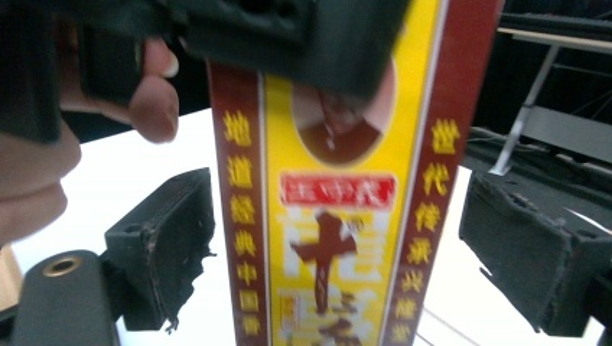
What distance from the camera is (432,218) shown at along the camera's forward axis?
0.070 metres

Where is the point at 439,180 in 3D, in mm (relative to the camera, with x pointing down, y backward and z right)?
(2, -66, 28)

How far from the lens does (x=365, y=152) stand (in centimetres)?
6.3

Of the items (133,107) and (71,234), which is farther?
(71,234)

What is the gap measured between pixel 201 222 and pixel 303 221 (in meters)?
0.041

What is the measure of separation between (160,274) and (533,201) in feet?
0.325

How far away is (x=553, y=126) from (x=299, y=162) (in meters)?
1.835

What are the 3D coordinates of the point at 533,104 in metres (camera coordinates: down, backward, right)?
(-0.322, -1.468, 1.074)

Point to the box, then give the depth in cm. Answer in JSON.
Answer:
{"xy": [332, 201], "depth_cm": 6.8}

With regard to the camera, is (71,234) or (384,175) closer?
(384,175)

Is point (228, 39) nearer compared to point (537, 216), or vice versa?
point (228, 39)

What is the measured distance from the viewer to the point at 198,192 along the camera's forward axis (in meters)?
0.093

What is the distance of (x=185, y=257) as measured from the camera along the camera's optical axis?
0.287 feet

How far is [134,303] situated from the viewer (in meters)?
0.076

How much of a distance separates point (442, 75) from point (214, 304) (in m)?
0.283

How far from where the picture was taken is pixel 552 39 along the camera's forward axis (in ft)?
2.935

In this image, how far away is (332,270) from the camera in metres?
0.076

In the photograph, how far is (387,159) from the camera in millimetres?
64
